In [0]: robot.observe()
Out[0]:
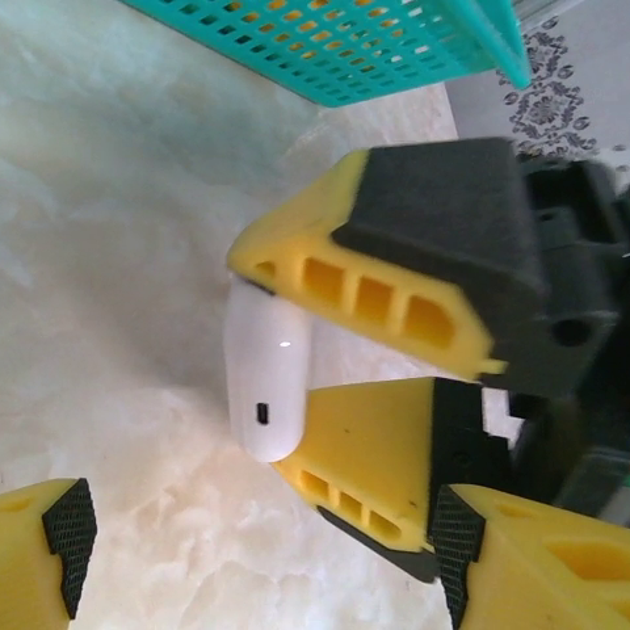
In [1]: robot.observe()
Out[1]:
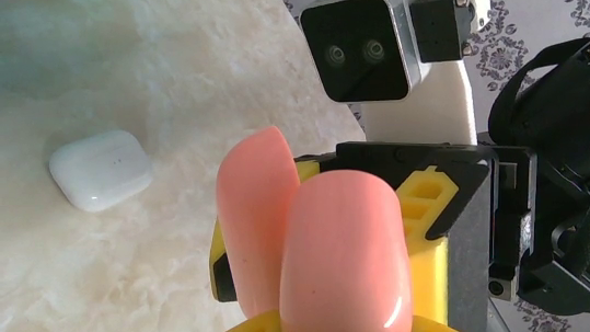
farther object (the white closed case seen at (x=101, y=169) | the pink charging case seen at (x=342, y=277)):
The white closed case
